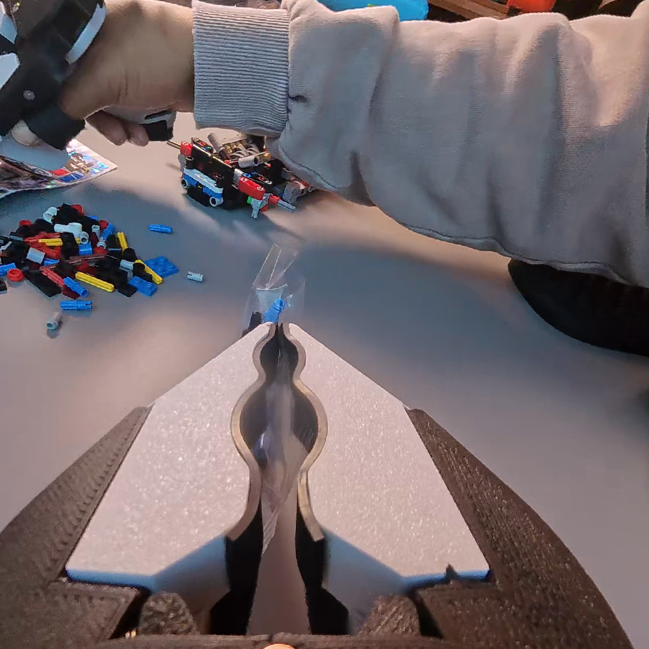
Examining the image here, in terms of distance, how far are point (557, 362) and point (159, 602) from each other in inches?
14.36

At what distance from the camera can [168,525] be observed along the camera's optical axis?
0.066 m

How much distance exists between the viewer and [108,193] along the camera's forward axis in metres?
0.335

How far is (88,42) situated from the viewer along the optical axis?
0.253 m

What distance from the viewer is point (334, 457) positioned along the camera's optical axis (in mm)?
83

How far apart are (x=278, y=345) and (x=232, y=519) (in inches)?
2.59

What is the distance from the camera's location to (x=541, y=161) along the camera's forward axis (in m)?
0.320

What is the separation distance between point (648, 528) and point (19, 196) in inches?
17.49

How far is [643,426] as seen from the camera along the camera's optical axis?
0.333 m

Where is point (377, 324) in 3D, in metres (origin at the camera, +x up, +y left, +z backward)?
(-0.003, -0.035, -0.323)

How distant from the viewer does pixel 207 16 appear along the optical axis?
28.3 centimetres

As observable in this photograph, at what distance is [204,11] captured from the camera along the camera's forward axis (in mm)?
284

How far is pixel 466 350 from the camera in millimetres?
334

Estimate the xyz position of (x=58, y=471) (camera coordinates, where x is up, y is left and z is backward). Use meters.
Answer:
(-0.062, 0.112, -0.169)

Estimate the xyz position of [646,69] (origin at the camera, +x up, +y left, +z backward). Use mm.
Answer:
(149, -189, -306)

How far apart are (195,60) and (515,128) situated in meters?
0.206
